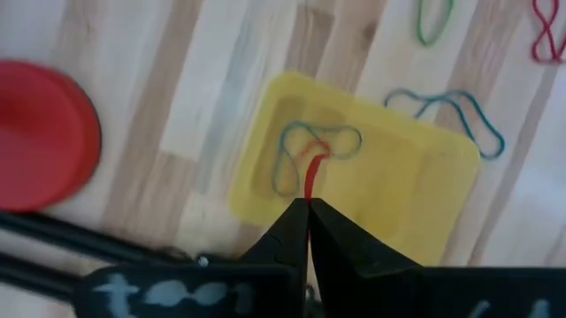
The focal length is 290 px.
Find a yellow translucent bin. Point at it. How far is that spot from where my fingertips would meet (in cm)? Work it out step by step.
Where the fingertips would meet: at (311, 211), depth: about 11.0 cm
Yellow translucent bin: at (398, 186), depth: about 30.4 cm
Ahead = object depth - fingertip depth = 30.4 - 11.0 = 19.4 cm
Right of the fingertips: about 11.1 cm
Down from the fingertips: about 0.8 cm
Straight-line distance = sqrt(ahead^2 + right^2 + down^2) = sqrt(19.4^2 + 11.1^2 + 0.8^2) = 22.4 cm
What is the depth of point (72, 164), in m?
0.273
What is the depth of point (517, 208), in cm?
30.8
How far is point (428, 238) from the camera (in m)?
0.309
